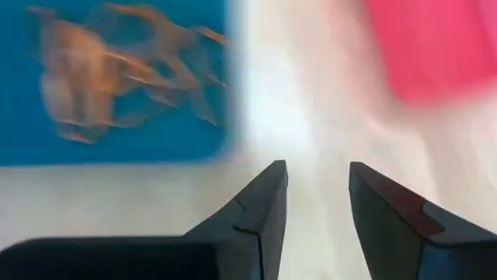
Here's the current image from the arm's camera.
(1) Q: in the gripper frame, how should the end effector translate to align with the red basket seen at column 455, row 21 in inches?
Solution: Right by 5.4 in; up by 1.9 in
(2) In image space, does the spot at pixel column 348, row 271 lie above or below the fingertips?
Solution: Below
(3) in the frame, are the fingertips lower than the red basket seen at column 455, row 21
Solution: Yes
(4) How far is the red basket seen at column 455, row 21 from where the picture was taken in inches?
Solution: Roughly 10.5 in
